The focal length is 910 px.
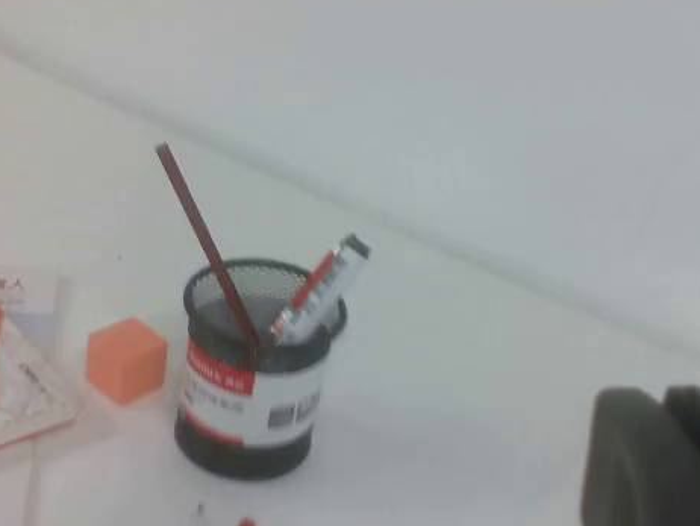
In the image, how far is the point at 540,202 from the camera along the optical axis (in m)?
0.757

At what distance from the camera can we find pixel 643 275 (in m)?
0.734

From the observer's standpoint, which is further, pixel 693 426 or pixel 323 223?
pixel 323 223

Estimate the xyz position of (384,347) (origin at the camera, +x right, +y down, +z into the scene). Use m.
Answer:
(0.025, 0.062, 0.670)

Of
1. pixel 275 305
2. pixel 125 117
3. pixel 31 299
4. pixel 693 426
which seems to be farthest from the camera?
pixel 125 117

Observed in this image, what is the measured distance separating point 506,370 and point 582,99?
0.697ft

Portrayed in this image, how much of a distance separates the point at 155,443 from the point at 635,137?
41.4cm

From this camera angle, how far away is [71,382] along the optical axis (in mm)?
568

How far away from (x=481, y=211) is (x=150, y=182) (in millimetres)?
301

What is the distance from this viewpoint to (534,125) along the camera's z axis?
73.5 cm

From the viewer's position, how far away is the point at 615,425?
10.8 centimetres

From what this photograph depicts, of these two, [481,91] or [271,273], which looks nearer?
[271,273]

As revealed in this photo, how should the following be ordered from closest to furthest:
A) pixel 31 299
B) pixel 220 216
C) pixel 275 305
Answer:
pixel 275 305 < pixel 31 299 < pixel 220 216

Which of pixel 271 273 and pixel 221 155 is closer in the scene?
pixel 271 273

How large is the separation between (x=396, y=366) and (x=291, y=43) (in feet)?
1.098

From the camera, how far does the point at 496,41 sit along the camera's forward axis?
0.725 meters

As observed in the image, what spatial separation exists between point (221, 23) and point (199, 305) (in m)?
0.443

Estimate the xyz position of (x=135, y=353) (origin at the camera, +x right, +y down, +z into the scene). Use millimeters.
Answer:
(-131, 56, 550)

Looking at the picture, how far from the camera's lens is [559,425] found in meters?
0.628

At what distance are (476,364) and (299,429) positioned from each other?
0.645 feet

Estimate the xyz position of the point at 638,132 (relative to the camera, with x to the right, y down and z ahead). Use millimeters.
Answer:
(211, -96, 693)

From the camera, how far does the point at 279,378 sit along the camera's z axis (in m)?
0.487

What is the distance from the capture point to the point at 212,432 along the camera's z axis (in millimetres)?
507
